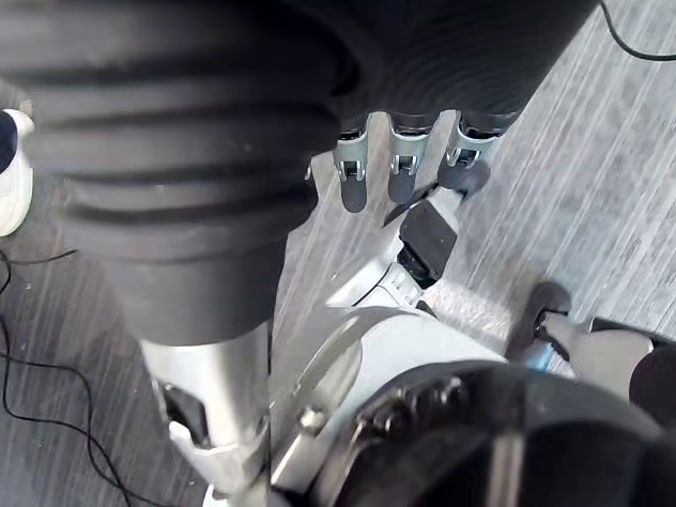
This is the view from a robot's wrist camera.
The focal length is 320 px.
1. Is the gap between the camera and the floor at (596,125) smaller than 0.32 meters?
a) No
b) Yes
a)
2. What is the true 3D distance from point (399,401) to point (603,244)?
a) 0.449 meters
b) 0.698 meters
b)
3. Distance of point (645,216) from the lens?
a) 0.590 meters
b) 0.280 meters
a)
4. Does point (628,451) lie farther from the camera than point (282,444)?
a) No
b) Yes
a)
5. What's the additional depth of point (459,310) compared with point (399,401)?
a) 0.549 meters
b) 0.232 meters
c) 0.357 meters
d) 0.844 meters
a)
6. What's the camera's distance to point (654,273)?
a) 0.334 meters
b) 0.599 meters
b)
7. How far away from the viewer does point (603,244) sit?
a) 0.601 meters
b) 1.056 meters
a)
